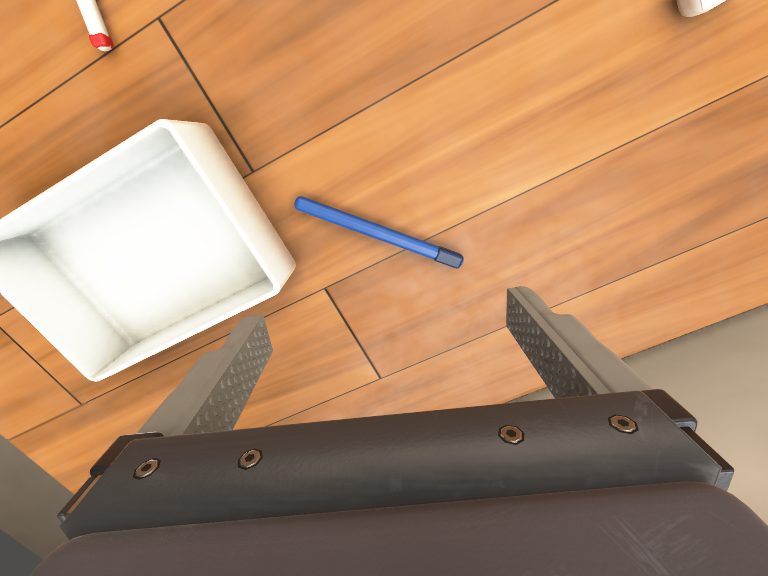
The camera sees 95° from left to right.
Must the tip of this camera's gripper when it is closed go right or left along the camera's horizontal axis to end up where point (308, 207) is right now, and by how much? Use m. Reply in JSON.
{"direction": "left", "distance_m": 0.065}

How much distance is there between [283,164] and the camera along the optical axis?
0.970ft

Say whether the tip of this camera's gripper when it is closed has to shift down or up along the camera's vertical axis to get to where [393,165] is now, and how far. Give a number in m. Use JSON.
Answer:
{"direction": "up", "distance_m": 0.119}

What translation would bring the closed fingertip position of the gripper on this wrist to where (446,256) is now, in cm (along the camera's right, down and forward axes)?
(5.5, -4.3, 15.3)

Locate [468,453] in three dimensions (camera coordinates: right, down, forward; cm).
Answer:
(1.5, 3.0, 6.3)

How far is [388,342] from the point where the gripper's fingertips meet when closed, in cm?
20.5

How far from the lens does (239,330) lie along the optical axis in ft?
0.483

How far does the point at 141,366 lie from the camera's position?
0.373m

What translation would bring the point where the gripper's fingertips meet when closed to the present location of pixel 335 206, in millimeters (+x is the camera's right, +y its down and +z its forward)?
(-44, -87, 146)

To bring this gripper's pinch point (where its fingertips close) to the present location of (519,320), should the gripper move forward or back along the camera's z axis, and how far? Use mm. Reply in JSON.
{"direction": "back", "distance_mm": 20}

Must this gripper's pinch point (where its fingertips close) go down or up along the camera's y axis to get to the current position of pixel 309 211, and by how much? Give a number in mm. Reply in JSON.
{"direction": "up", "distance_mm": 81}

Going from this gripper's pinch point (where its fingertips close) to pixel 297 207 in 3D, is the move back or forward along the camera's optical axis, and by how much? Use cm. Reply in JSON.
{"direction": "forward", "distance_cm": 13.6}

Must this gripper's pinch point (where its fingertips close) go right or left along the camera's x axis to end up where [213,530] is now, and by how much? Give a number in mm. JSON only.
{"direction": "left", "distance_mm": 28}

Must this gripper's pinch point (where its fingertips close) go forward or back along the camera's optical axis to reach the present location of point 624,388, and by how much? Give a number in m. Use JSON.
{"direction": "back", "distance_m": 0.073}

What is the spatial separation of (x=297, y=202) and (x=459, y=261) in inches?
5.96

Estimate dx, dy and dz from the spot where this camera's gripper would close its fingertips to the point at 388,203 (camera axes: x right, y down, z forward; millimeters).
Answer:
(3, -90, 146)

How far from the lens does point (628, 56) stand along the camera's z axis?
0.267 m

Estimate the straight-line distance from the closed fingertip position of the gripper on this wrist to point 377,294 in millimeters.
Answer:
180
